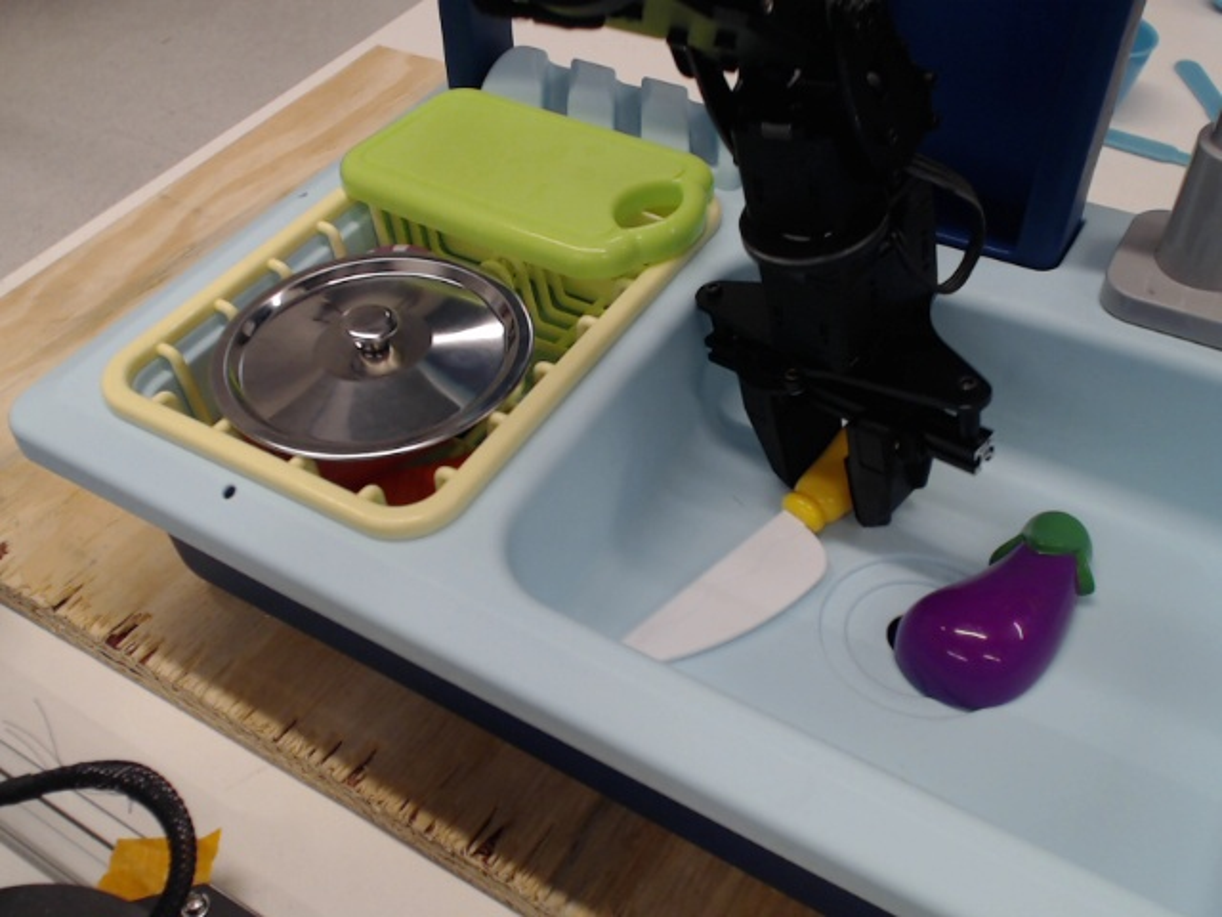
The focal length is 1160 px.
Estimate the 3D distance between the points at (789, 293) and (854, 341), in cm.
2.3
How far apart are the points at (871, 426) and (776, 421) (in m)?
0.042
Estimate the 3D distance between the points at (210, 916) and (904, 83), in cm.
25.8
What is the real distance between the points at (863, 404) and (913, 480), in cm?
4.3
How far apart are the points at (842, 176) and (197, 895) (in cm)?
23.2
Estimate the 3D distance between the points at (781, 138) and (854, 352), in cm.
7.1
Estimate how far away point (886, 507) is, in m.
0.360
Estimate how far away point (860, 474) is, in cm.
35.5
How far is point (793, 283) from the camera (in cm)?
32.2
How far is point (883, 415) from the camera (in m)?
0.338
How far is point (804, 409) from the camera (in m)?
0.383
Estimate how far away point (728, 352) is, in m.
0.382
